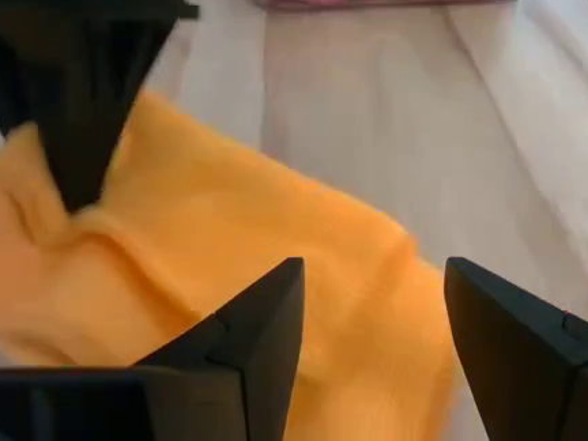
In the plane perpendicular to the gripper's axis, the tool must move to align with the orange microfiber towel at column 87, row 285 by 0.091 metres left and 0.019 metres down.
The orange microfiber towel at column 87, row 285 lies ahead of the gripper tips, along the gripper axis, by 0.025 metres.
